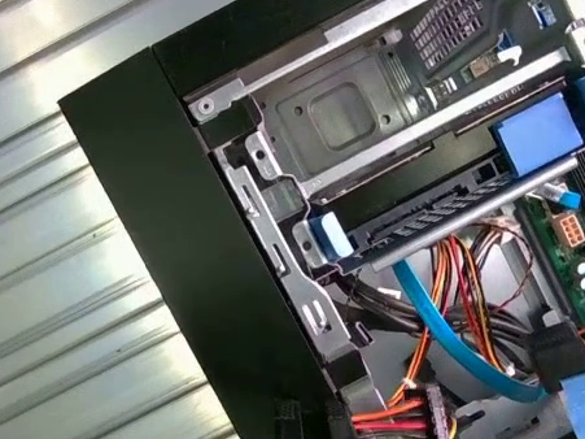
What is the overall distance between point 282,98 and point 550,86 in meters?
0.180

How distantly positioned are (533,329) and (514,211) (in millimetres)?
80

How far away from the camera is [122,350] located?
0.341 meters

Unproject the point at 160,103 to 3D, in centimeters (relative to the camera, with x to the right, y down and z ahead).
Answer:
(-4.2, -3.7, 16.4)

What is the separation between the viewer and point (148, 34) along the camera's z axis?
0.334 meters

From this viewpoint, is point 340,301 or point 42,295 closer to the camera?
point 340,301

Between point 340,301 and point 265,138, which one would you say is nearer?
point 265,138

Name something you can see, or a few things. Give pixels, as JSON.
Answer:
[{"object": "blue data cable", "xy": [455, 350]}]

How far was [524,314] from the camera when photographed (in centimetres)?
34.2

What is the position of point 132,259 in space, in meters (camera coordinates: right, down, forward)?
(-0.106, 0.026, 0.339)

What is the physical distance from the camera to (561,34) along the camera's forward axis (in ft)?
0.619

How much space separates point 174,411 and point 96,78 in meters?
0.252

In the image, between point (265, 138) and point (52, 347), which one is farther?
point (52, 347)

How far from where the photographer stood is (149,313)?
34.1 cm

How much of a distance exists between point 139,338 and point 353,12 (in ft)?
0.848

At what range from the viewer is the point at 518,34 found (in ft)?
0.708

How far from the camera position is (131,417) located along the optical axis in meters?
0.342

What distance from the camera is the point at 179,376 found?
0.342 meters
